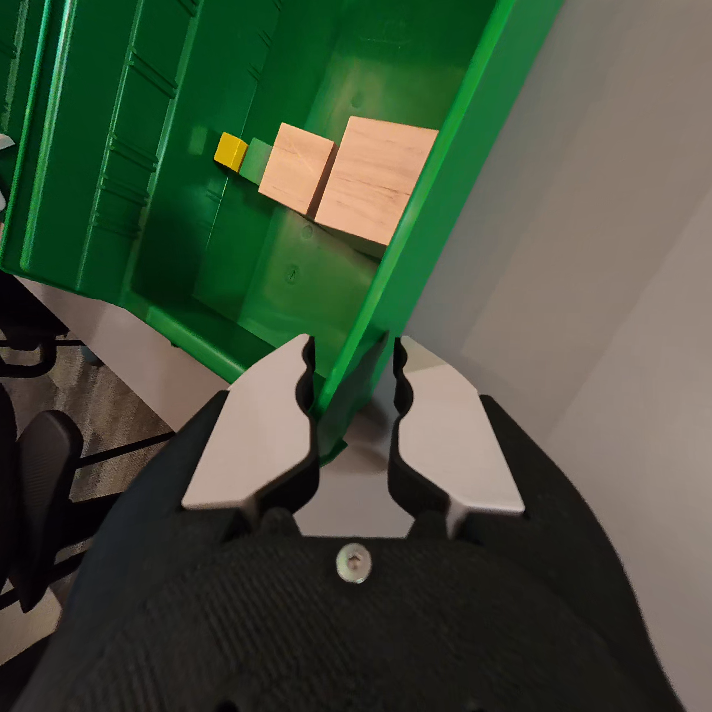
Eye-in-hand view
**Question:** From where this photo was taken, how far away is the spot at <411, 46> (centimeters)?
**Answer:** Approximately 18.0 centimeters.

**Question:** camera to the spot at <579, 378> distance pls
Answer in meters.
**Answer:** Approximately 0.153 meters.

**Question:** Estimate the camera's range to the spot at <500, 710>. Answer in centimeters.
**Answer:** Approximately 3.7 centimeters.

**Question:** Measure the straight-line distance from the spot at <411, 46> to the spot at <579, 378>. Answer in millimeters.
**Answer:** Approximately 215 millimeters.

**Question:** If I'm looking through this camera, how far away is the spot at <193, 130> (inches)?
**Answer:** Approximately 8.1 inches.

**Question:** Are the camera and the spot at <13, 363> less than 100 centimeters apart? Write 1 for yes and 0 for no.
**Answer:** 0

